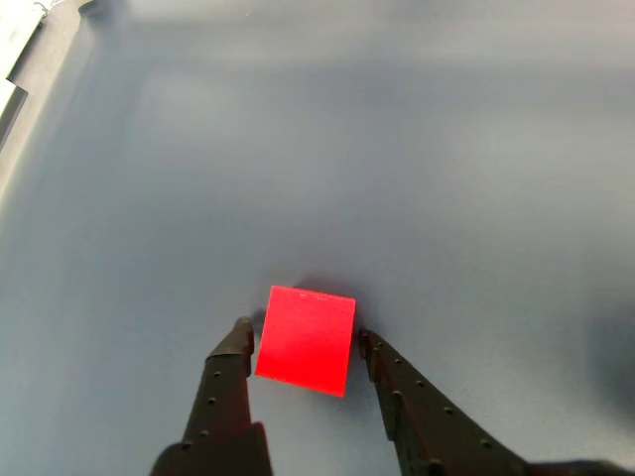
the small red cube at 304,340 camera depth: 0.107 metres
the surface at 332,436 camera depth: 0.120 metres
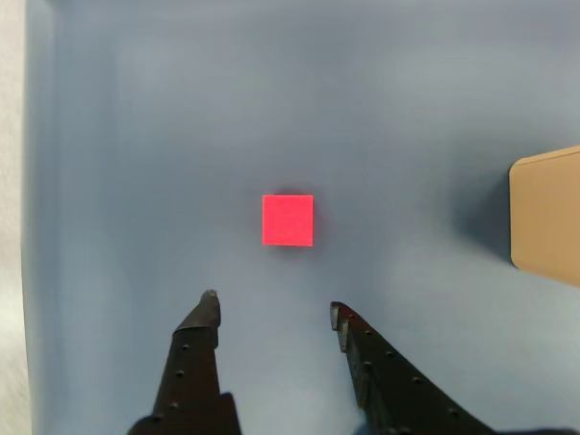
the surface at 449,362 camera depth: 0.174 metres
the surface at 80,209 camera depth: 0.186 metres
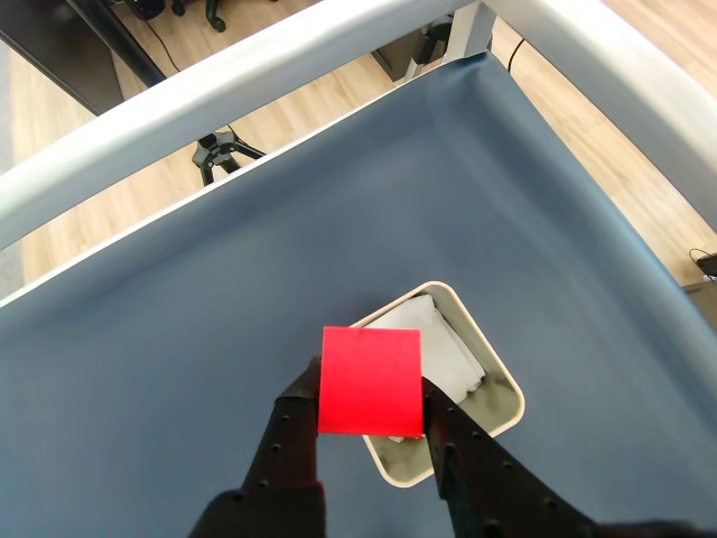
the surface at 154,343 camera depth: 0.209 metres
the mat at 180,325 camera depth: 0.210 metres
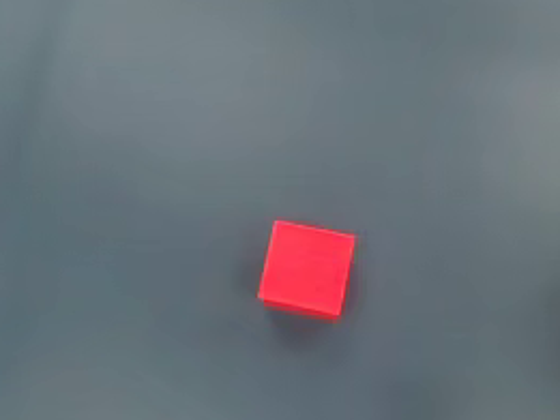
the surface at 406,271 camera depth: 0.195 metres
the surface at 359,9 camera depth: 0.222 metres
